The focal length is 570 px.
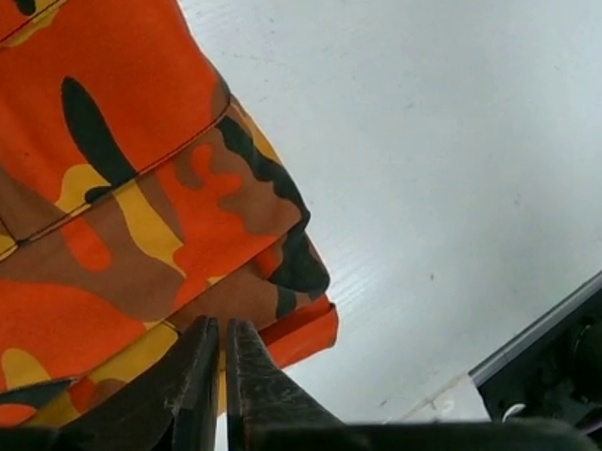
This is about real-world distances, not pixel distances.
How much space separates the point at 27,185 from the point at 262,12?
166mm

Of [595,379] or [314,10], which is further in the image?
[595,379]

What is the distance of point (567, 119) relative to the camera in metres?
0.444

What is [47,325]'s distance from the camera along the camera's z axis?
0.236 m

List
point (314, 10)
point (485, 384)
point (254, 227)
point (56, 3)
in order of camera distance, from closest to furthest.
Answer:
point (56, 3) → point (254, 227) → point (314, 10) → point (485, 384)

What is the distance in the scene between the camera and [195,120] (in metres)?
0.255

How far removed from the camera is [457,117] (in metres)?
0.395

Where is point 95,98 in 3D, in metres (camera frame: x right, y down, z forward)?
(-0.089, -0.055, 0.244)

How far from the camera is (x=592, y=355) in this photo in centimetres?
41.3

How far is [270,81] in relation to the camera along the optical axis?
1.088 ft

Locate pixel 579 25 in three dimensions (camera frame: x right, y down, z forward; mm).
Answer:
(203, -146, 450)

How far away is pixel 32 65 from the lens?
23.4 cm

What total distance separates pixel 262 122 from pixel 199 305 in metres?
0.116

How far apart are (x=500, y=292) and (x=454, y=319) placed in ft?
0.144

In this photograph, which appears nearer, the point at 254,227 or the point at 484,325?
the point at 254,227

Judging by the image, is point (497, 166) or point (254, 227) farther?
point (497, 166)

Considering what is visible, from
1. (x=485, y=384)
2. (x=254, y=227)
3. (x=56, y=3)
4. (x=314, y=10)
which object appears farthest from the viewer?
(x=485, y=384)

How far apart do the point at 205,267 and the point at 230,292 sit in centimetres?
1.8

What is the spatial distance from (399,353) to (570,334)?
0.483ft

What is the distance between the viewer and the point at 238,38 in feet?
1.060

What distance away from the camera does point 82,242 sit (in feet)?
0.829

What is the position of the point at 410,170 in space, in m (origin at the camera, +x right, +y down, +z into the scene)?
(0.069, -0.034, 0.376)

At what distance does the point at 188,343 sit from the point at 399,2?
31.7 centimetres
